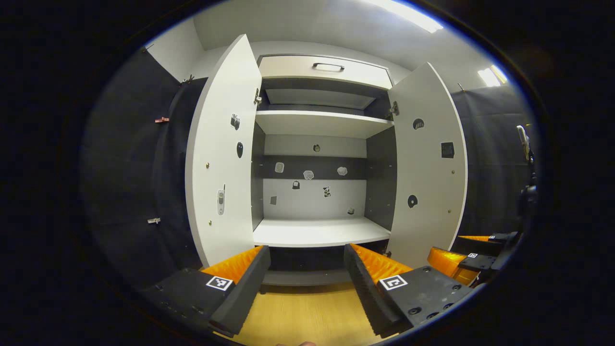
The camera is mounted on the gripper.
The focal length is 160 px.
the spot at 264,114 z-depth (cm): 44.1
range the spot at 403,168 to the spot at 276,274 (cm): 62.3
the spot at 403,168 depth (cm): 39.0
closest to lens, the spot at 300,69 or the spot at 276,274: spot at 300,69
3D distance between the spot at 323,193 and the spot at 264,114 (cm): 47.9
